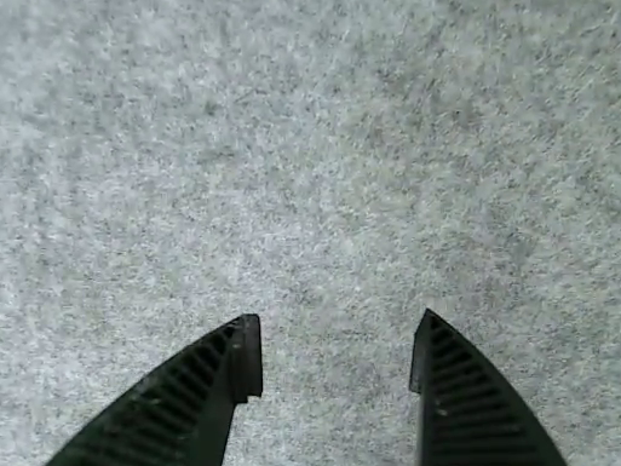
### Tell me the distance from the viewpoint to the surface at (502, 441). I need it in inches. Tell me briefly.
Relative to the camera, the surface at (502, 441) sits at a depth of 3.4 in.

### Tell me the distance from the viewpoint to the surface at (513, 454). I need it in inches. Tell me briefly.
Relative to the camera, the surface at (513, 454) sits at a depth of 3.3 in.

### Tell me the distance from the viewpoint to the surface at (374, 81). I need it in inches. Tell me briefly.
Relative to the camera, the surface at (374, 81) sits at a depth of 6.4 in.

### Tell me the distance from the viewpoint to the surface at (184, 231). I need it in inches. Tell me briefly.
Relative to the camera, the surface at (184, 231) sits at a depth of 7.1 in.

